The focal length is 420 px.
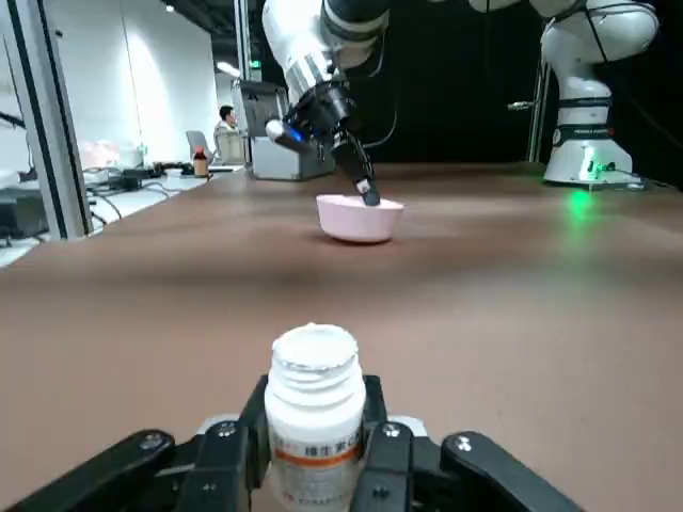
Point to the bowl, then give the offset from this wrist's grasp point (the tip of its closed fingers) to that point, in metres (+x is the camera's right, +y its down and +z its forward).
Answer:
[361,218], offset (0.031, -0.105, 0.362)

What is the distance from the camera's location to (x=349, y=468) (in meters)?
0.13

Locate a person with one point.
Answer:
(226, 117)

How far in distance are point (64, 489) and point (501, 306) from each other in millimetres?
338

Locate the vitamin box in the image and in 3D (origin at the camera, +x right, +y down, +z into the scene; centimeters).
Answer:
(316, 416), at (-0.8, 4.6, 12.3)

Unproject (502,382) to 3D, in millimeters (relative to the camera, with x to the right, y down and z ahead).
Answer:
(99, 75, 256)

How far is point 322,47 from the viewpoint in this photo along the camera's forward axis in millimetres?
630

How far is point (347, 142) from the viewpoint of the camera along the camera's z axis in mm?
567

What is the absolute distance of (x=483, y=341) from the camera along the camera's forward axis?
1.002ft

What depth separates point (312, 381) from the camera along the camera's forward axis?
12.2 centimetres

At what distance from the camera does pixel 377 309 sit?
0.36 m

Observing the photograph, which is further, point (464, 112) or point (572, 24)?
point (464, 112)

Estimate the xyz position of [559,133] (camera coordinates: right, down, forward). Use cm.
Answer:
(55.0, -32.6, 104.4)

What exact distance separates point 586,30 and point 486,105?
28.87 inches

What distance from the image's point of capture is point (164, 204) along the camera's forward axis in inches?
33.97

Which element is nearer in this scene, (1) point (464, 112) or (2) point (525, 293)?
(2) point (525, 293)

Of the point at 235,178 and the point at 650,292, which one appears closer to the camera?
the point at 650,292

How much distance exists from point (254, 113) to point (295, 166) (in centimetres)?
24.8

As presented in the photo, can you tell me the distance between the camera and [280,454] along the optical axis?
0.418ft

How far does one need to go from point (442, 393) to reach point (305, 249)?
1.068 ft
